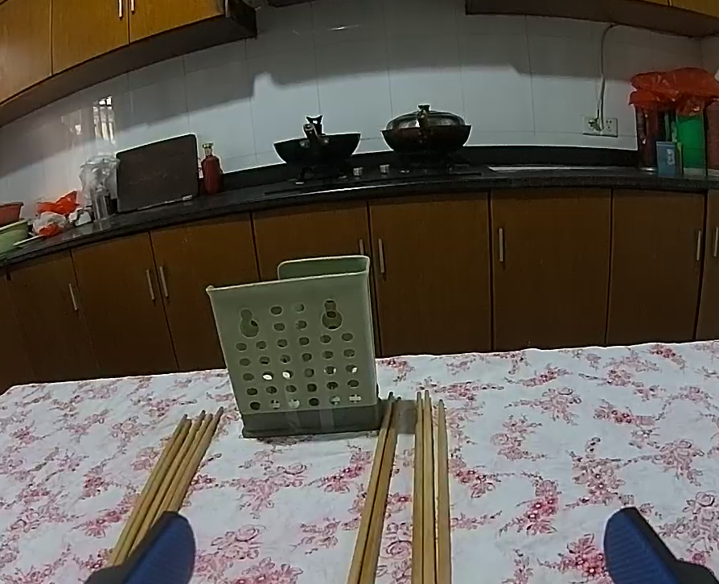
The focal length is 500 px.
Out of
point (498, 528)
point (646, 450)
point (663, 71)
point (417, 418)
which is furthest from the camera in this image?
point (663, 71)

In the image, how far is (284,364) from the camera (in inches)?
16.43

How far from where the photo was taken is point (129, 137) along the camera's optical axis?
214.0 centimetres

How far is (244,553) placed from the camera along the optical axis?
29.0cm

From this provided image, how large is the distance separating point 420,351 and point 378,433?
1276mm

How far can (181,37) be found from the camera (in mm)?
1755

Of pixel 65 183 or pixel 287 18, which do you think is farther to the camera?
pixel 65 183

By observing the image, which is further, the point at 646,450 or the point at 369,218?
the point at 369,218

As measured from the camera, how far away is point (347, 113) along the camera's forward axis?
2041 millimetres

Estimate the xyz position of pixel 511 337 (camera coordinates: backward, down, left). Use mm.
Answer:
(-1643, 149, -521)

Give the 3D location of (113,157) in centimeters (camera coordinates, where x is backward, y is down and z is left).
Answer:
(-211.6, -68.7, 117.6)

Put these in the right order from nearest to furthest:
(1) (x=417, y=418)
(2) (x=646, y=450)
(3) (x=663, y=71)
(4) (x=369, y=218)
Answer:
(2) (x=646, y=450) < (1) (x=417, y=418) < (4) (x=369, y=218) < (3) (x=663, y=71)

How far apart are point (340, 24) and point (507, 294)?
136.2cm

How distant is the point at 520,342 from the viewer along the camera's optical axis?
164.5 cm

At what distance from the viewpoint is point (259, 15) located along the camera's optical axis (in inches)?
76.95

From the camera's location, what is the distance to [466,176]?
1.562 meters

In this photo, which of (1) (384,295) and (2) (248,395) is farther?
(1) (384,295)

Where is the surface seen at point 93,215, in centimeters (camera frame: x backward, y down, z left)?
(-214.7, -42.0, 128.9)

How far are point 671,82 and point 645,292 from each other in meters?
0.993

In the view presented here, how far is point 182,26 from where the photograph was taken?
64.42 inches

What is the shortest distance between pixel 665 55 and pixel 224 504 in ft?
8.115

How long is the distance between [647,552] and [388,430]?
0.348 meters

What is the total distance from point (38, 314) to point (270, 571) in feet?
6.506
